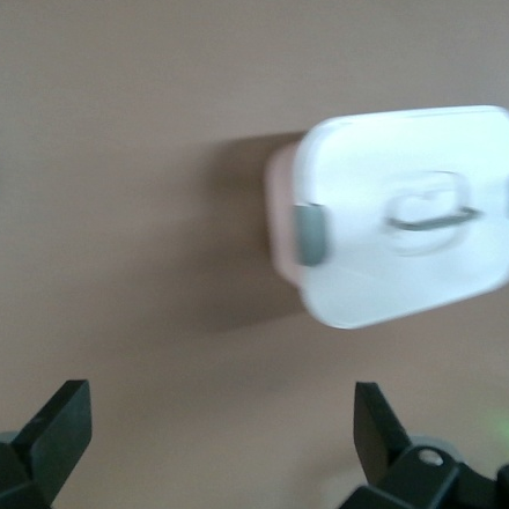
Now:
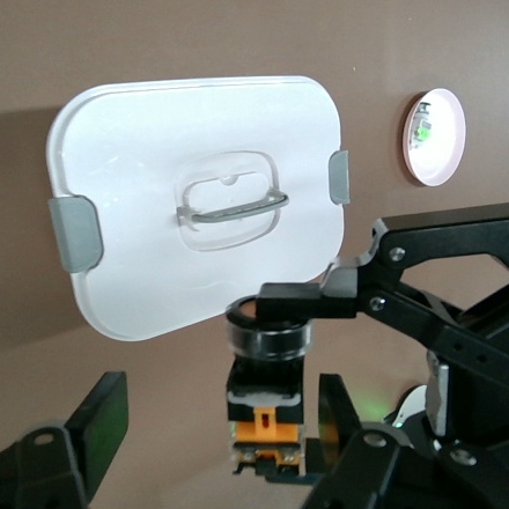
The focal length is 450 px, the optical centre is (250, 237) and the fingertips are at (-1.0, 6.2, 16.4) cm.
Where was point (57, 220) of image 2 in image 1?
[294, 224]
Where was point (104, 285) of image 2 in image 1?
[327, 278]
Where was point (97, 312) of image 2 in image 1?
[317, 302]
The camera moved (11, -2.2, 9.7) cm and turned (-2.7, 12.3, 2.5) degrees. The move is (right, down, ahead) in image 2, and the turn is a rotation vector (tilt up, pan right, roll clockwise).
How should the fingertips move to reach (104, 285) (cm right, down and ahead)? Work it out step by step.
Match in image 1: (327, 278)
Lens distortion: small
Without the rotation = (327, 278) rotated by (2.7, -12.3, -2.5) degrees = (231, 255)
Parallax in x = 231 - 104 = 127 px
Pixels from centre = 231 - 250 = -19 px
Depth = (focal length * move right - pixels from centre * move ahead) / parallax = (450 * 11 - (-19) * 9.7) / 127 = (4950 - (-184.3)) / 127 = 5134.3 / 127 = 40.4 cm
Right of the camera = (x - centre x) * depth / focal length = (104 - 250) * 40.4 / 450 = -13.1 cm
Down from the camera = (y - centre y) * depth / focal length = (285 - 237) * 40.4 / 450 = 4.3 cm
From the fingertips = (right, down, depth) - fingertips = (-13.1, 4.3, 40.4) - (-1.0, 6.2, 16.4) = (-12.1, -1.9, 24.0) cm
If I closed now, would that point be between the fingertips? no
